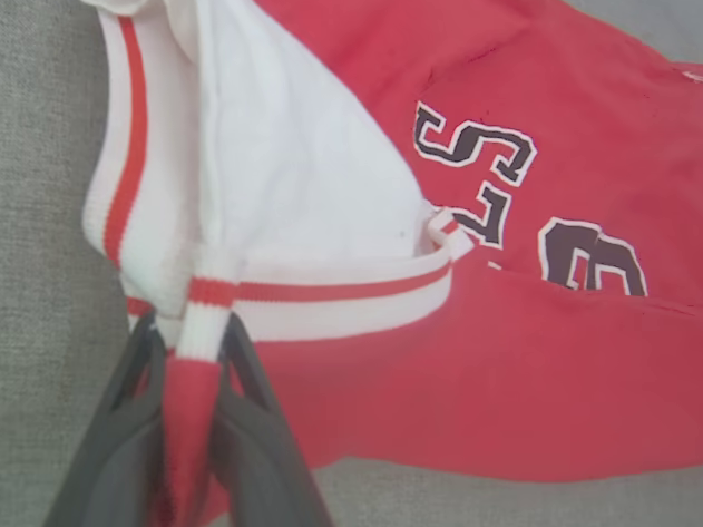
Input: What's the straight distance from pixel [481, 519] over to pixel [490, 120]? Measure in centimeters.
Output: approx. 16.6 cm
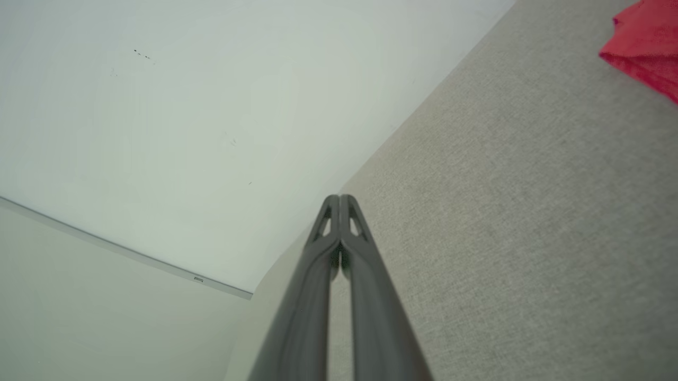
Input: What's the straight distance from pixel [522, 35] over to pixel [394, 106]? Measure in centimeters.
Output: approx. 33.1 cm
